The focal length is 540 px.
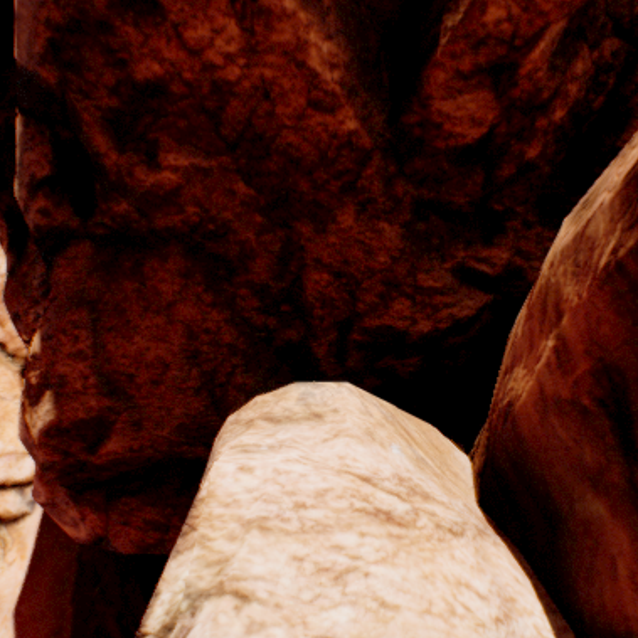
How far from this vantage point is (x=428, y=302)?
5.74 meters

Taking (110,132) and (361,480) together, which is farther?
(110,132)

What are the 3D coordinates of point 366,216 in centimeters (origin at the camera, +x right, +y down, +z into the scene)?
(47, -97, 545)

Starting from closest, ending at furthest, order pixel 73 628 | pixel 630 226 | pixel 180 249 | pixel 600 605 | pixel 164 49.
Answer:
pixel 630 226, pixel 600 605, pixel 164 49, pixel 180 249, pixel 73 628

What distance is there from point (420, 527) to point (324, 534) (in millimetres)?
672

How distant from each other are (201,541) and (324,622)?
77cm

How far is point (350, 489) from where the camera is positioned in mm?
3063

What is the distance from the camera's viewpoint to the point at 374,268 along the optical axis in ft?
18.3

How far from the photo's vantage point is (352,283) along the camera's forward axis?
5.63 metres

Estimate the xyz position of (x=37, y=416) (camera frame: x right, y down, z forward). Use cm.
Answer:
(-308, 110, 588)

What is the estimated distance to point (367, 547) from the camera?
2.69 metres

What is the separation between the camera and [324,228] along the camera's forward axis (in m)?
5.43

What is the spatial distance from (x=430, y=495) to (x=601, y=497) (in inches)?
41.4

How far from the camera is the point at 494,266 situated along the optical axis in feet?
19.7

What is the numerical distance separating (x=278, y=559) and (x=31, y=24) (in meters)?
4.29

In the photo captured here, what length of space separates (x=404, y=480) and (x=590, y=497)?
3.69 feet

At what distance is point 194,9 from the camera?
13.8 ft

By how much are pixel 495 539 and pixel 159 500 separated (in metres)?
4.43

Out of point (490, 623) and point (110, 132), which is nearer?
point (490, 623)

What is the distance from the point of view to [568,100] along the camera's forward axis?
5.36 metres

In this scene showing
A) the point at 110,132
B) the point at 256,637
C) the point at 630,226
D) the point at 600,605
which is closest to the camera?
the point at 256,637

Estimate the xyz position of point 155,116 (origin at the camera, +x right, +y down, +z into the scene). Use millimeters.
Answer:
(-1332, -1616, 4677)

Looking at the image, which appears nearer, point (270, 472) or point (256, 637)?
point (256, 637)
